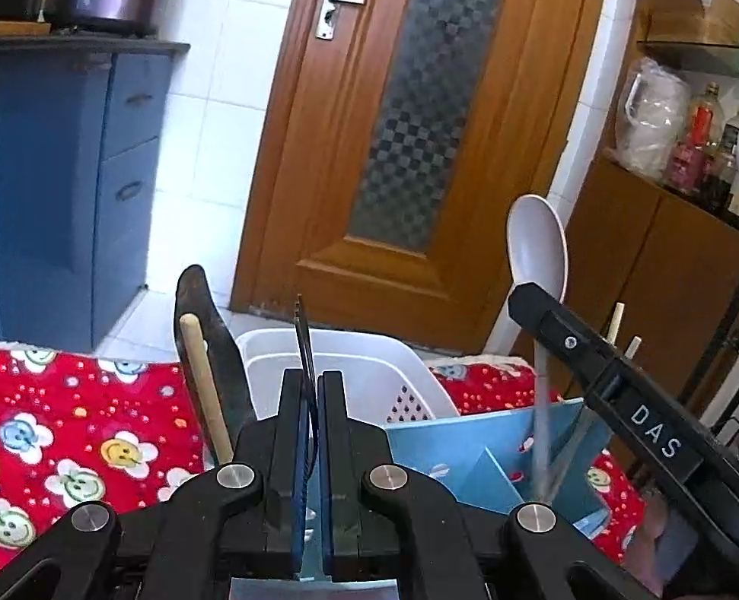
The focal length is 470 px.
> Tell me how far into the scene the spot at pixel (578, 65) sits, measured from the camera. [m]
1.17
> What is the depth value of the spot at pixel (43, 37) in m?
0.46
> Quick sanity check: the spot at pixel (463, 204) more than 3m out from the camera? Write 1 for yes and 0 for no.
0
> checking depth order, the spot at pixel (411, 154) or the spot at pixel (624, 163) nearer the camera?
spot at pixel (624, 163)
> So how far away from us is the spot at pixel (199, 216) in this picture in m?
1.32
